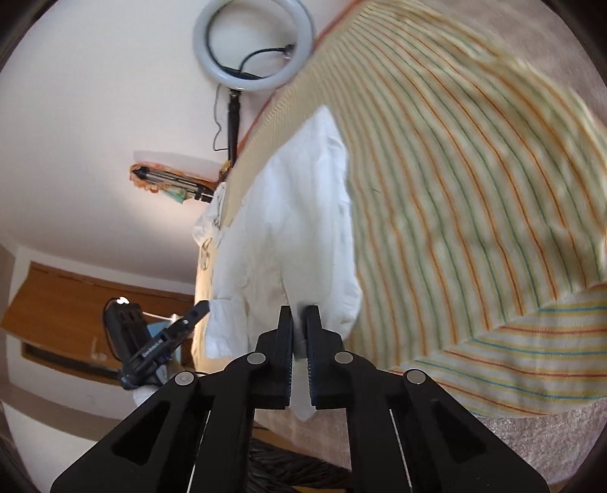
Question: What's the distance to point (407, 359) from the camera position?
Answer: Roughly 10.6 cm from the viewpoint.

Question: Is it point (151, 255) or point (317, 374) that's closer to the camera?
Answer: Point (317, 374) is in front.

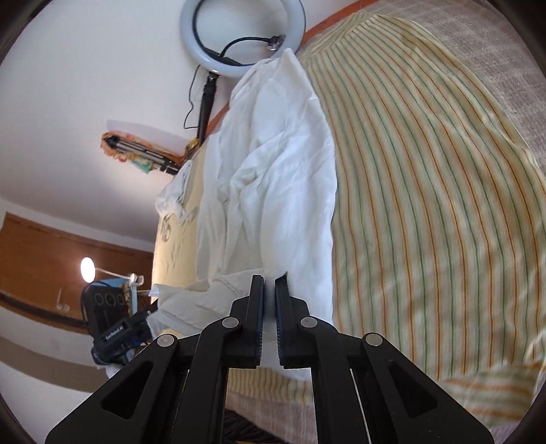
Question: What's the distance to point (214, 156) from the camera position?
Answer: Roughly 36.4 cm from the viewpoint.

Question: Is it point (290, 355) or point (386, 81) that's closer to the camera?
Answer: Point (290, 355) is in front.

